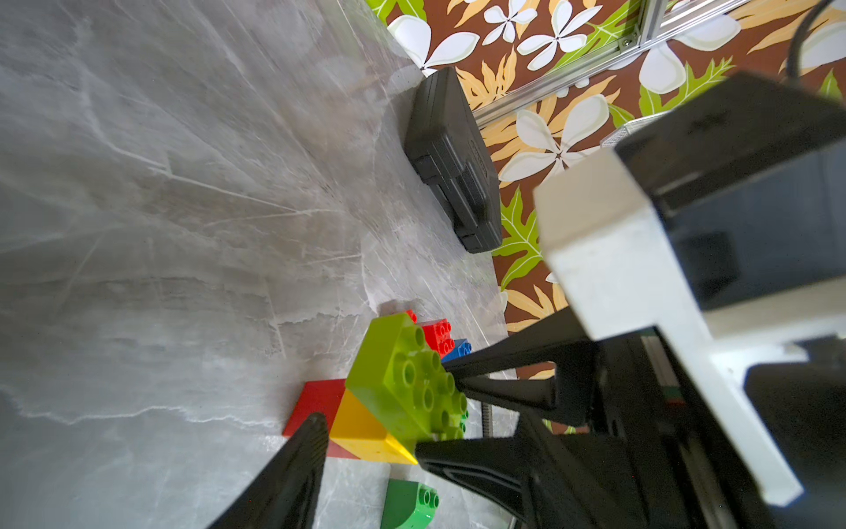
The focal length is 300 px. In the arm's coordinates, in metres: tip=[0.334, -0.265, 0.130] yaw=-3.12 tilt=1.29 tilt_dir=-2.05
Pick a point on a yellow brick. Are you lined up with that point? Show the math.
Yellow brick: pixel (359, 432)
Going straight down, the gripper lands at: (421, 429)
Gap right in the image ≈ 0.031 m (measured parallel to the ground, though from here the point appears left of the landing spot)
Gap up in the image ≈ 0.001 m
Image right, in the arm's axes = (cos(yaw), sin(yaw)) = (cos(-3.12), sin(-3.12)) = (-1.000, -0.022)
Image up, in the arm's axes = (-sin(yaw), cos(yaw)) = (0.022, -1.000)
Move = gap right × image right + gap up × image up = 0.031 × (-1.000, -0.022) + 0.001 × (0.022, -1.000) = (-0.031, -0.002) m
Target = tip + move = (0.334, -0.265) + (-0.031, -0.002) = (0.303, -0.267) m
Length of the move = √((-0.031)² + (-0.002)²) = 0.031 m
Lined up (within 0.02 m)? 0.031 ≥ 0.02, so no
